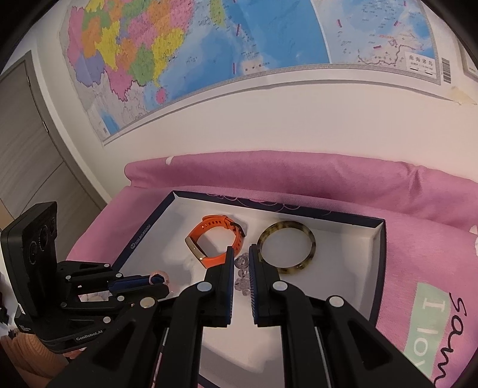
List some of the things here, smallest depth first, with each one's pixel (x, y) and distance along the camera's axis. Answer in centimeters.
1. tortoiseshell bangle: [278, 226], 20.0 cm
2. orange smart band: [208, 222], 23.0 cm

